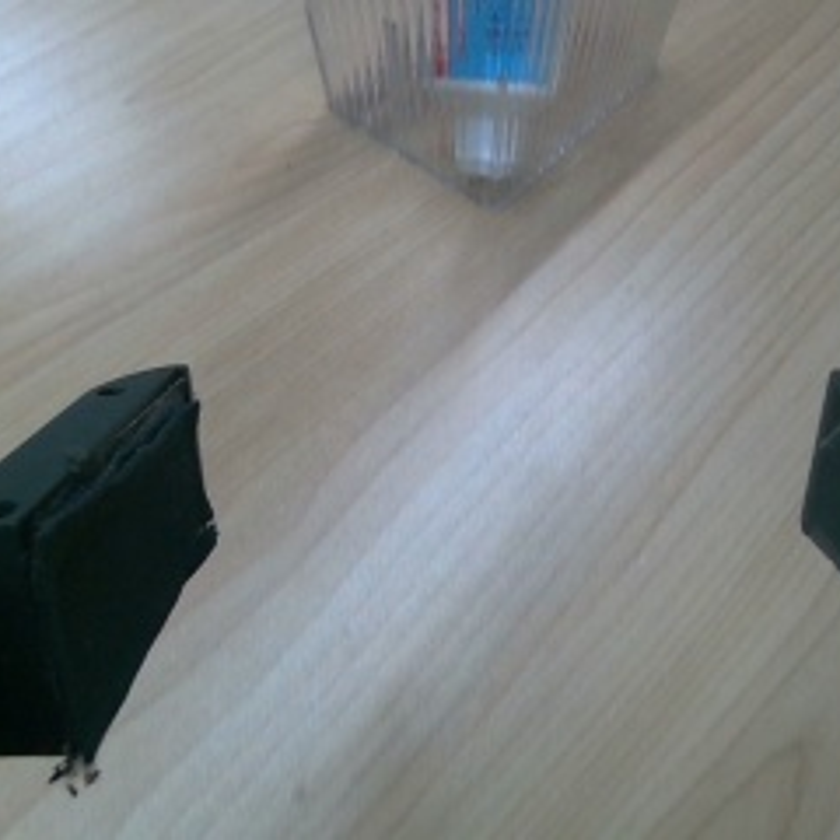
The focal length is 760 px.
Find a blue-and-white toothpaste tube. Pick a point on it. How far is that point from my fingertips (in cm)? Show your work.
Where the fingertips would meet: pixel (526, 433), depth ≈ 11.2 cm
Blue-and-white toothpaste tube: pixel (498, 103), depth ≈ 21.9 cm
Ahead = object depth − fingertip depth = 21.9 − 11.2 = 10.7 cm
Right of the fingertips ≈ 0.2 cm
Down from the fingertips ≈ -9.3 cm
Straight-line distance = √(ahead² + right² + down²) = √(10.7² + 0.2² + (-9.3)²) = 14.2 cm
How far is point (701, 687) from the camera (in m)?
0.18
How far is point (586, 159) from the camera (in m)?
0.26
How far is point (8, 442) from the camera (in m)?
0.21
